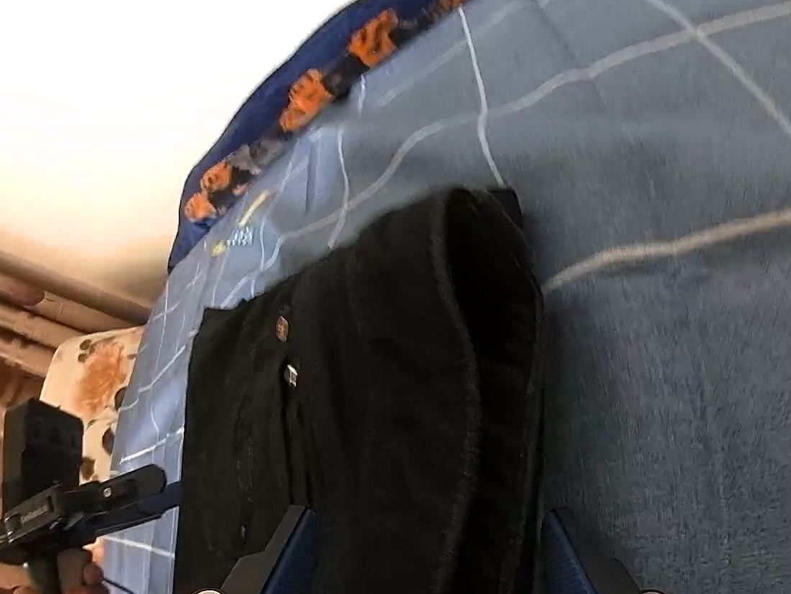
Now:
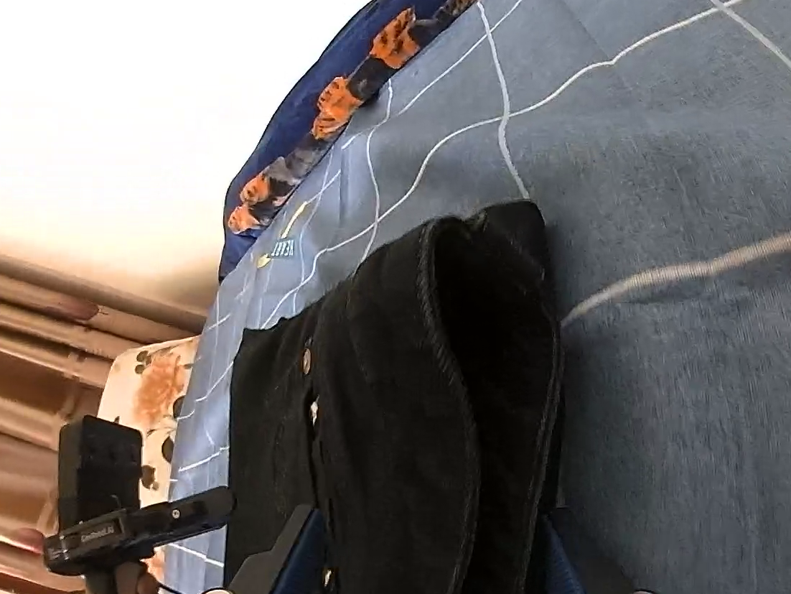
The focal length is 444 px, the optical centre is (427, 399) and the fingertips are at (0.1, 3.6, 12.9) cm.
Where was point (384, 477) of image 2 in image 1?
[377, 436]
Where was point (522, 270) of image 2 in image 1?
[515, 241]
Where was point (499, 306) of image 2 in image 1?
[489, 271]
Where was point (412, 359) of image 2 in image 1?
[416, 314]
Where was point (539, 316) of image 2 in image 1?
[526, 284]
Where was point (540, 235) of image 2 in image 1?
[520, 219]
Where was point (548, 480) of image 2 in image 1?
[539, 435]
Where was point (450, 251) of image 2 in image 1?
[459, 218]
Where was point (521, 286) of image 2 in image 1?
[514, 256]
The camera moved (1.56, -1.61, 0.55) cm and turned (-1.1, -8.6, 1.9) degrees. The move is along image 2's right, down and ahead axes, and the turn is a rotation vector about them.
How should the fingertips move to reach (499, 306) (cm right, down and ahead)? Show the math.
In image 1: (489, 271)
Lens distortion: small
Corrected for the turn = (489, 271) rotated by (1.1, 8.6, -1.9) degrees = (555, 254)
Parallax in x = 555 − 499 = 56 px
Pixels from centre = 555 − 427 = 128 px
Depth = (focal length × move right − pixels from centre × move ahead) ÷ parallax = (444 × 1.56 − 128 × 0.55) ÷ 56 = (692.64 − 70.4) ÷ 56 = 622.24 ÷ 56 = 11.1 cm
Right of the camera = (x − centre x) × depth ÷ focal length = (499 − 427) × 11.1 ÷ 444 = 1.8 cm
Down from the camera = (y − centre y) × depth ÷ focal length = (306 − 399) × 11.1 ÷ 444 = -2.3 cm
From the fingertips = (right, down, depth) − fingertips = (1.8, -2.3, 11.1) − (0.1, 3.6, 12.9) = (1.7, -5.9, -1.8) cm
Would the fingertips close on that exact spot? no
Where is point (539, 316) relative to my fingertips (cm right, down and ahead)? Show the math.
In image 1: (526, 284)
Lens distortion: small
Corrected for the turn = (526, 284) rotated by (1.1, 8.6, -1.9) degrees = (595, 265)
Parallax in x = 595 − 539 = 56 px
Pixels from centre = 595 − 427 = 168 px
Depth = (focal length × move right − pixels from centre × move ahead) ÷ parallax = (444 × 1.56 − 168 × 0.55) ÷ 56 = (692.64 − 92.4) ÷ 56 = 600.24 ÷ 56 = 10.7 cm
Right of the camera = (x − centre x) × depth ÷ focal length = (539 − 427) × 10.7 ÷ 444 = 2.7 cm
Down from the camera = (y − centre y) × depth ÷ focal length = (316 − 399) × 10.7 ÷ 444 = -2.0 cm
From the fingertips = (right, down, depth) − fingertips = (2.7, -2.0, 10.7) − (0.1, 3.6, 12.9) = (2.6, -5.6, -2.2) cm
Would the fingertips close on that exact spot? no
